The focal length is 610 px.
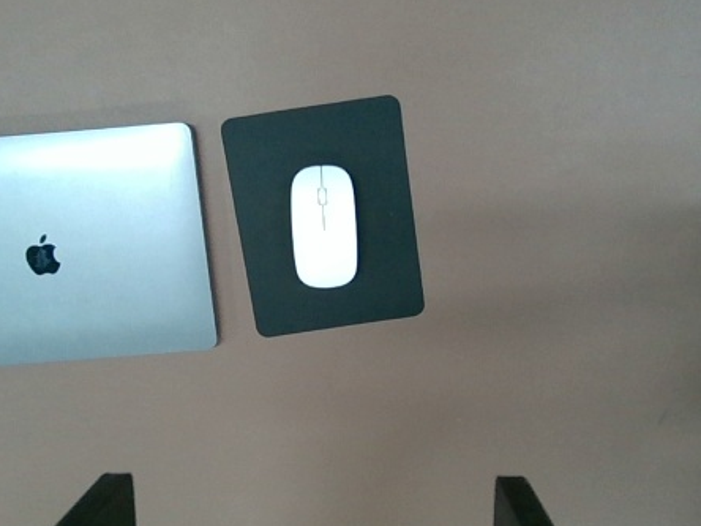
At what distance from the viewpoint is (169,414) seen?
0.607 meters

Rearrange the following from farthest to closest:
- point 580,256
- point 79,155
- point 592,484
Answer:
point 592,484 → point 580,256 → point 79,155

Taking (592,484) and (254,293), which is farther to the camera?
(592,484)

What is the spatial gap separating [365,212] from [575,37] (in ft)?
0.810

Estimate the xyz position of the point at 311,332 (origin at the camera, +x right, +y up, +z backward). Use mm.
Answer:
(-38, -68, -596)

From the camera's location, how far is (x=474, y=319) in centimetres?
60.1

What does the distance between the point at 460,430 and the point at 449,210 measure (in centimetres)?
22.5

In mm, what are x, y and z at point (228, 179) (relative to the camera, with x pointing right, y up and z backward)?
(-113, 77, -566)

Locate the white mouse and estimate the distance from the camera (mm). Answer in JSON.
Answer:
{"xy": [326, 225], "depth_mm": 559}

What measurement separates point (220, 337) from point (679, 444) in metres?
0.489

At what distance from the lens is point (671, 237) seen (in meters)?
0.592

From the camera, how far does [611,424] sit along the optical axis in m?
0.627

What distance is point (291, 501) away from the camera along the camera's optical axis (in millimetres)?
630

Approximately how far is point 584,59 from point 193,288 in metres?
0.419

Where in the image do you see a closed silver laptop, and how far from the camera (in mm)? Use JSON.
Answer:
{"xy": [38, 245], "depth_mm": 564}

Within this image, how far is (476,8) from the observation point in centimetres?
54.6

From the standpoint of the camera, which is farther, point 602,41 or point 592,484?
point 592,484

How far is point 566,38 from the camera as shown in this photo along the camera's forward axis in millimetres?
554

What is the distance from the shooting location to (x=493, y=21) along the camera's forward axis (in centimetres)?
54.9
